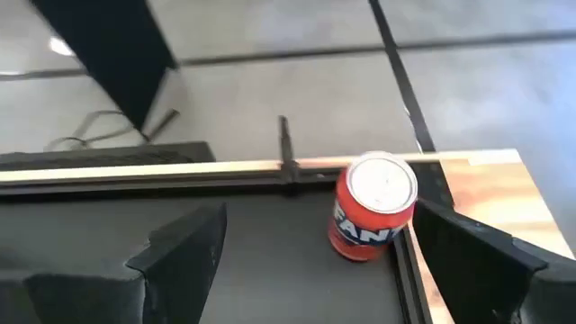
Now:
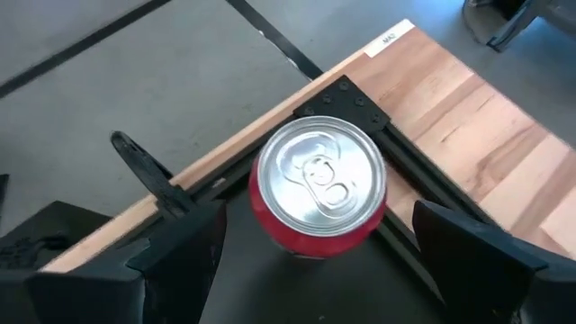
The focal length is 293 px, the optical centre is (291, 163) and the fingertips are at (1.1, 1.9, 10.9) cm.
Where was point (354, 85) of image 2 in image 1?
[441, 171]
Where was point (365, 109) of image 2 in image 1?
[439, 189]
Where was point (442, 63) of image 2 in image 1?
[526, 196]
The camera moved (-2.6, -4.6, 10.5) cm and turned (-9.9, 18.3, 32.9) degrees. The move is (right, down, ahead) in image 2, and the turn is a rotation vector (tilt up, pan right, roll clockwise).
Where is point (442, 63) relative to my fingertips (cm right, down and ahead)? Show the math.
Same point in image 1: (526, 196)
Lens distortion: small
Corrected for the turn = (526, 196) rotated by (9.9, -18.3, -32.9) degrees = (379, 56)
Disparity in x = 379 − 442 = -63 px
Pixels from centre = 379 − 291 = 88 px
Depth = (focal length × move right − pixels from centre × move ahead) / disparity = (293 × (-2.6) − 88 × 10.5) / (-63) = (-761.8 − 924) / (-63) = -1685.8 / (-63) = 26.8 cm
Right of the camera ≈ 14.0 cm
Down from the camera ≈ -9.2 cm
Offset = (right, down, depth) − fingertips = (14.0, -9.2, 26.8) − (1.1, 1.9, 10.9) = (12.9, -11.1, 15.9) cm
Between the fingers? no
